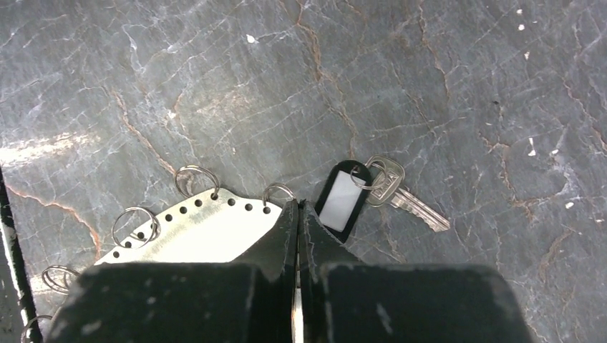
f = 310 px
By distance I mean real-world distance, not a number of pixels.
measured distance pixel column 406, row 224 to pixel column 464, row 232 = 3 cm
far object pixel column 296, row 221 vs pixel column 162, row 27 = Pixel column 162, row 27
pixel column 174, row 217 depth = 17 cm
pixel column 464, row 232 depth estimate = 16 cm
